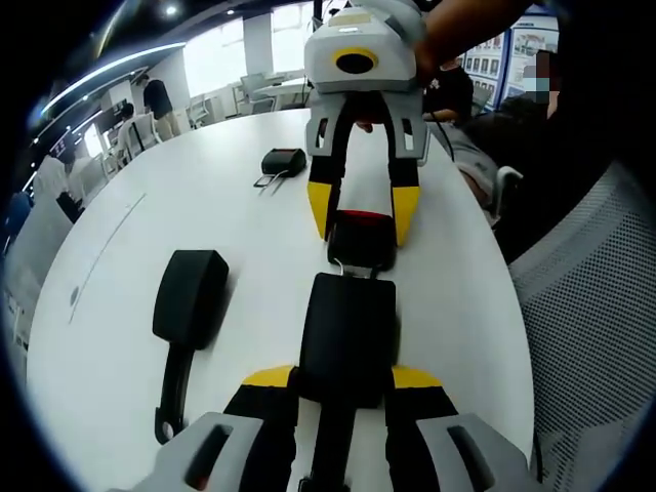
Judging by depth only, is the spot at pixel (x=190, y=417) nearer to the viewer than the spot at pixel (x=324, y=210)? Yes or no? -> yes
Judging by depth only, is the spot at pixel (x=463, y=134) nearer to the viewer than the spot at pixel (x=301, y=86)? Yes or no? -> yes
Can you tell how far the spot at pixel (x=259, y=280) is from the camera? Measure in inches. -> That's 6.4 inches.
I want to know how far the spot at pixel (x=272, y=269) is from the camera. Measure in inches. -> Maybe 6.7 inches.
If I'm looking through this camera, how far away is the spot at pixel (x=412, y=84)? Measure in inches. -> It's 4.5 inches away.
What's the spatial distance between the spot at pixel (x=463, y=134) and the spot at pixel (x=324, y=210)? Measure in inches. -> My estimate is 37.5 inches.
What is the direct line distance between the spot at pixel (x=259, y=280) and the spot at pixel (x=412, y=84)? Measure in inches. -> approx 7.6 inches
